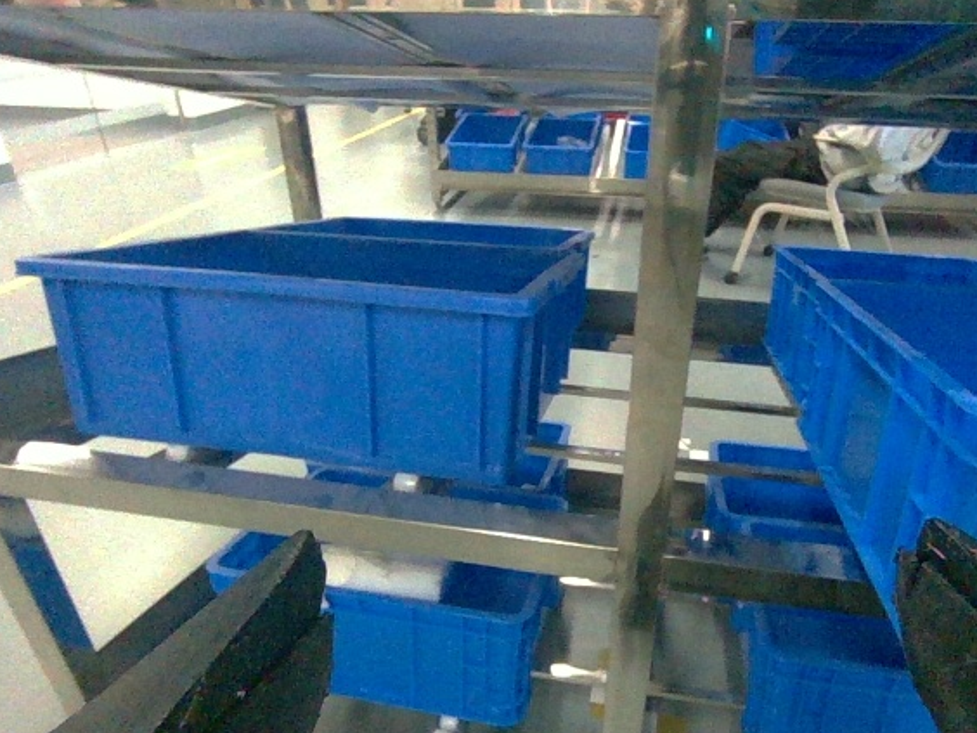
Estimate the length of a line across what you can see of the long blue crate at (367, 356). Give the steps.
Real size ~ 44.0 cm
Edge pixels: (58, 336), (537, 367)
Size in pixels = sqrt((537 - 58)**2 + (367 - 336)**2) = 480 px
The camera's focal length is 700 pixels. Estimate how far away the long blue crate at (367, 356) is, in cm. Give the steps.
Depth = focal length * real size / size in pixels = 700 * 44.0 / 480 = 64.2 cm
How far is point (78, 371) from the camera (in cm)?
65.0
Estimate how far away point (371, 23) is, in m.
0.461
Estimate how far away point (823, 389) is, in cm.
67.8
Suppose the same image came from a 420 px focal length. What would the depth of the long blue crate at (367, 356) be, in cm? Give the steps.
Depth = focal length * real size / size in pixels = 420 * 44.0 / 480 = 38.5 cm
